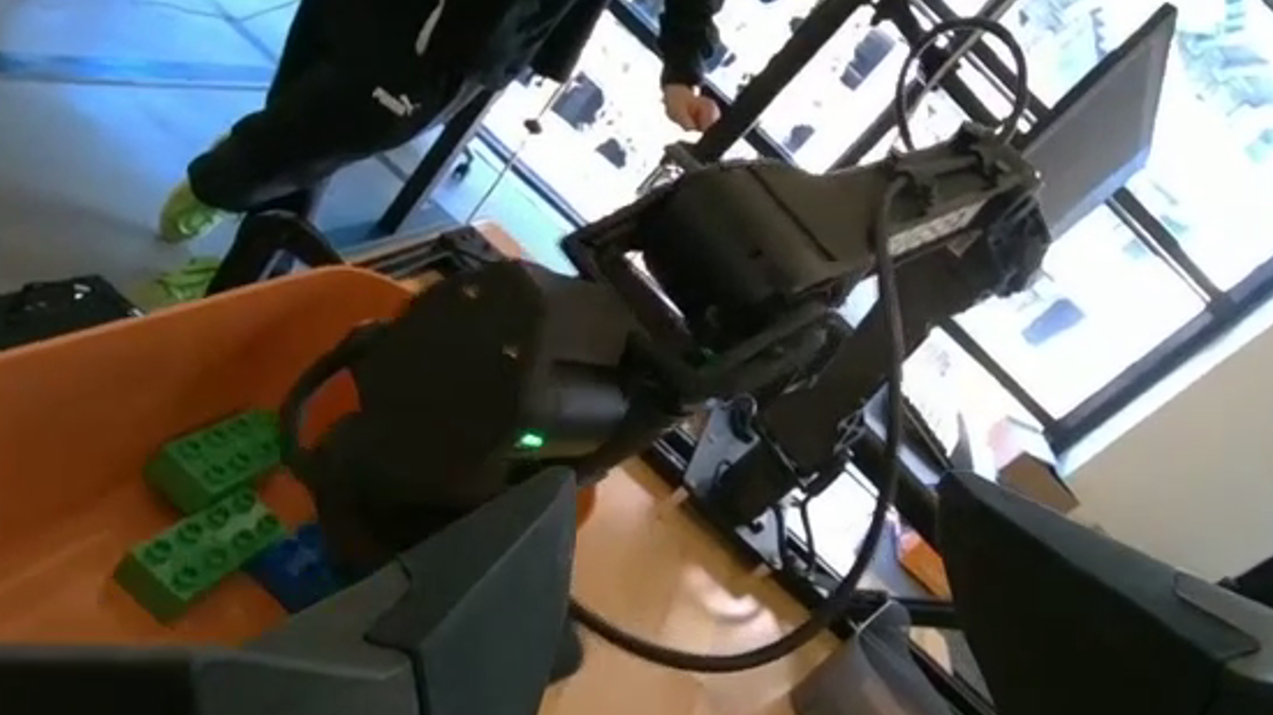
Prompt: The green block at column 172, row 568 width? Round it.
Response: 3 centimeters

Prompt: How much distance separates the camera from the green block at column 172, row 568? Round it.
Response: 31 centimeters

